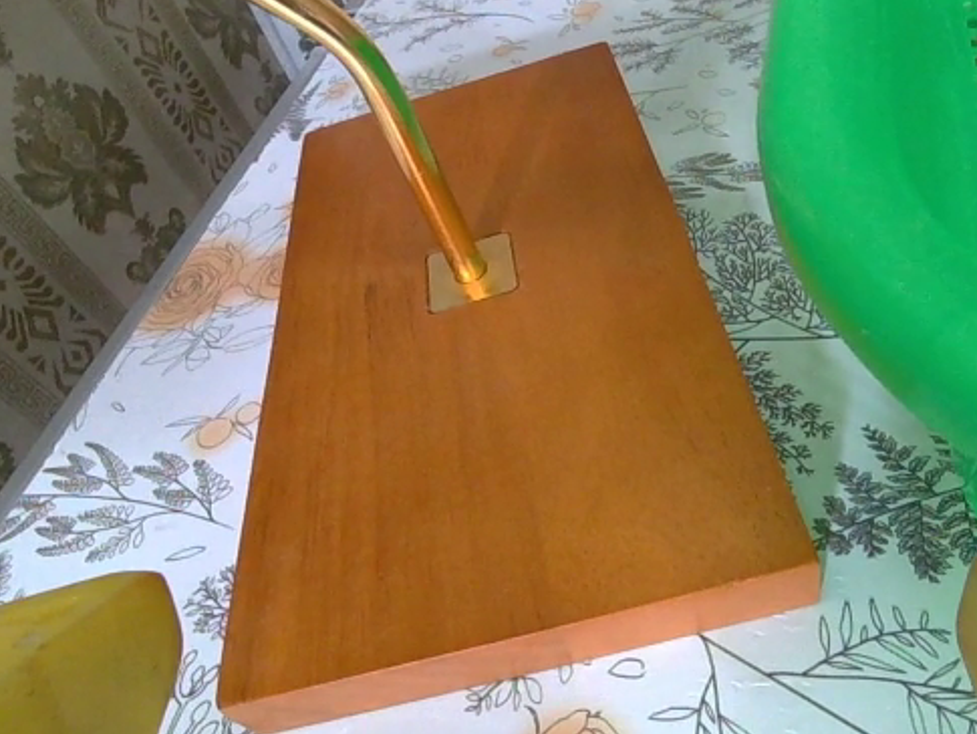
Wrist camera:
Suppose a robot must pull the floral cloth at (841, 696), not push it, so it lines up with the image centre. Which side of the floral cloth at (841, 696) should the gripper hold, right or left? left
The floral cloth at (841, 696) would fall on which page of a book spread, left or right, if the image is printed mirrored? left
